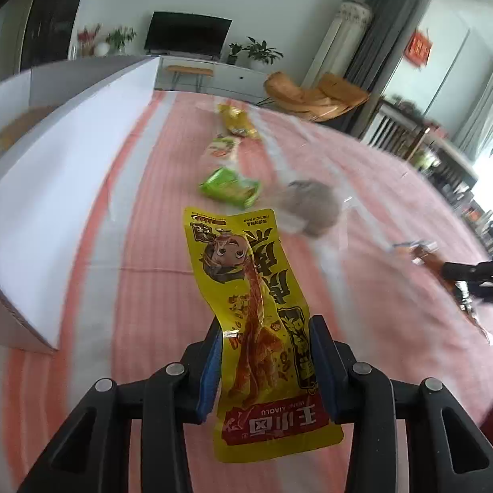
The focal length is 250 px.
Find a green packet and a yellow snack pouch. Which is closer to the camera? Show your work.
Green packet: pixel (230, 187), depth ≈ 23.9 cm
Yellow snack pouch: pixel (260, 305), depth ≈ 11.4 cm
Comparison: 11.4 < 23.9
Closer to the camera: yellow snack pouch
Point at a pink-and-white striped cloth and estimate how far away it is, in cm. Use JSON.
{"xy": [144, 285], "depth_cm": 15.0}
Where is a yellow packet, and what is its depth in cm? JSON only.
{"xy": [238, 121], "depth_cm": 35.6}
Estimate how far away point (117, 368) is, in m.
0.110
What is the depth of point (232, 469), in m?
0.096
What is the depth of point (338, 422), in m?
0.065
